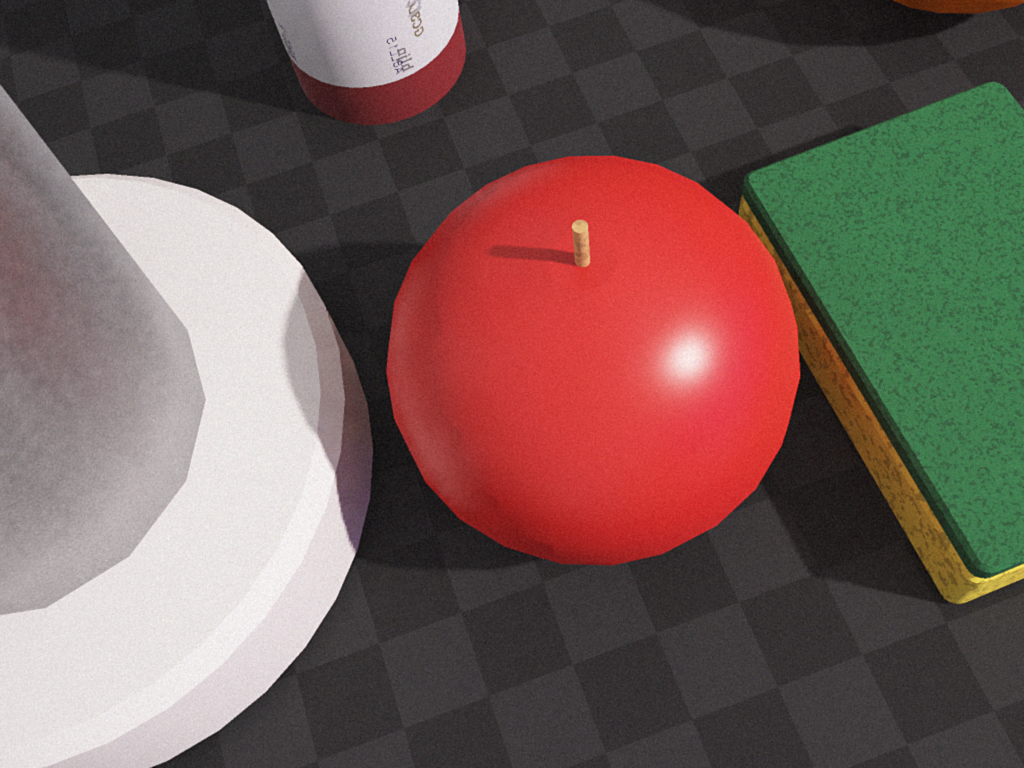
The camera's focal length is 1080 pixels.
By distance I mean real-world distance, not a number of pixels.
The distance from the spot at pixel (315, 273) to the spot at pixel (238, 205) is 3.2 centimeters.
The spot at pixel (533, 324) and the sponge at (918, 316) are 9.2 centimeters apart.
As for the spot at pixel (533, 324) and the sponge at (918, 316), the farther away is the sponge at (918, 316).
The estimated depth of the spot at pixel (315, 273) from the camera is 27.4 centimeters.
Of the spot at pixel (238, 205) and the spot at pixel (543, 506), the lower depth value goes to the spot at pixel (543, 506).
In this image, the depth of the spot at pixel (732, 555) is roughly 23.1 centimeters.
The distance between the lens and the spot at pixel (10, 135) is 15.6 centimeters.
